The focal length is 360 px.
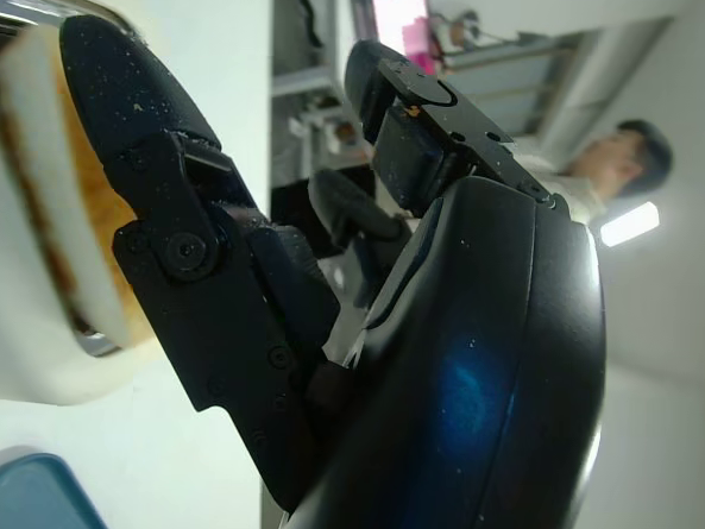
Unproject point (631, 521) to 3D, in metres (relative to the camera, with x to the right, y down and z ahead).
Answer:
(1.999, 1.838, 2.524)

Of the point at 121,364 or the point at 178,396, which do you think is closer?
the point at 121,364

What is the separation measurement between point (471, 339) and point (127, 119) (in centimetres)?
7.6

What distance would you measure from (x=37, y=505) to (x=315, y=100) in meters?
3.01

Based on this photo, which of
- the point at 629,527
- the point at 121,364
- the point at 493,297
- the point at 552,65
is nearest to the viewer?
the point at 493,297

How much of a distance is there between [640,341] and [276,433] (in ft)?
12.36

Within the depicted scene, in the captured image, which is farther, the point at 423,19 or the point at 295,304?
the point at 423,19

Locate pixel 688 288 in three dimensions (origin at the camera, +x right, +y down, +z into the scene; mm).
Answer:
(2463, 174, 2599)

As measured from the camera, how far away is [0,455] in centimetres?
24.0

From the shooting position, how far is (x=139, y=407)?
35.9cm

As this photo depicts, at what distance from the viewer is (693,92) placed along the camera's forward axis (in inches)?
101.82

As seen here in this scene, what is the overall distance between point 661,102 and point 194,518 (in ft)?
13.18

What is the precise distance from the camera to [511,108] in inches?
165.90

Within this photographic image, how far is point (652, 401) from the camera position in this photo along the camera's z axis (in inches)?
107.83

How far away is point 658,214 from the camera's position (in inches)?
112.67

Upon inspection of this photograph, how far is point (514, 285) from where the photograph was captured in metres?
0.06

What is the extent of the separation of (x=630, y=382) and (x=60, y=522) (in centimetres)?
367.0

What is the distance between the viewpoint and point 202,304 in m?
0.07

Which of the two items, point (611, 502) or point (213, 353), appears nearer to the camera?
point (213, 353)

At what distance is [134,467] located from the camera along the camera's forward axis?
35.0cm

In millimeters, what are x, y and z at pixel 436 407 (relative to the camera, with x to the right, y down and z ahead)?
(13, 21, 54)

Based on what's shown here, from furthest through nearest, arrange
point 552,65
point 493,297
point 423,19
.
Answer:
point 552,65
point 423,19
point 493,297

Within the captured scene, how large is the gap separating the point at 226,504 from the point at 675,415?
339.9 centimetres
